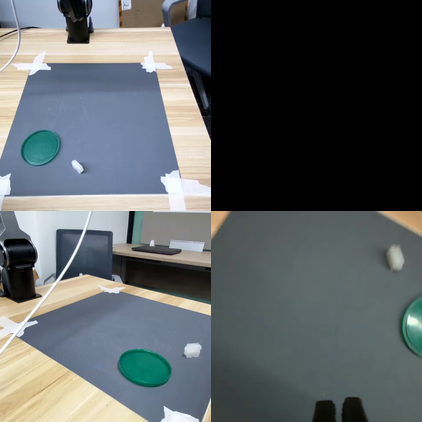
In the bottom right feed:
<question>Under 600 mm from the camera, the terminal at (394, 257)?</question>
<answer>yep</answer>
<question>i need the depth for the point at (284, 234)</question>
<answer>~364 mm</answer>
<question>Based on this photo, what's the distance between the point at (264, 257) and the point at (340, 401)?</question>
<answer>~213 mm</answer>
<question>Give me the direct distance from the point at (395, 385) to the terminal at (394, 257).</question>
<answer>~167 mm</answer>
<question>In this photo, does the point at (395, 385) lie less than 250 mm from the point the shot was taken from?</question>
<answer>nope</answer>
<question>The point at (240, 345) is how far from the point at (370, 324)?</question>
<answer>~170 mm</answer>
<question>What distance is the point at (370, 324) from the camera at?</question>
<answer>~353 mm</answer>
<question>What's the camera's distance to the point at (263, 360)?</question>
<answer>~345 mm</answer>
